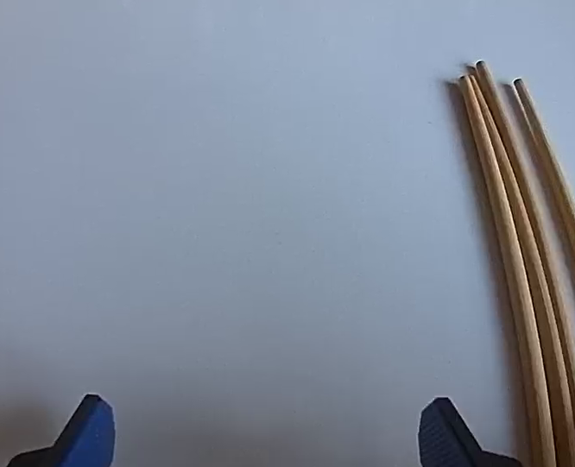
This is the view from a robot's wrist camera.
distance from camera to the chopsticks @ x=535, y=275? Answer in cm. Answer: 16.4 cm
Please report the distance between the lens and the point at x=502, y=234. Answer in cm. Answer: 17.3 cm
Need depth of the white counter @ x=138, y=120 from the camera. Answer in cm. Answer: 18.3 cm
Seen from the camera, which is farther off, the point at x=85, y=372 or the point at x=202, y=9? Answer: The point at x=202, y=9
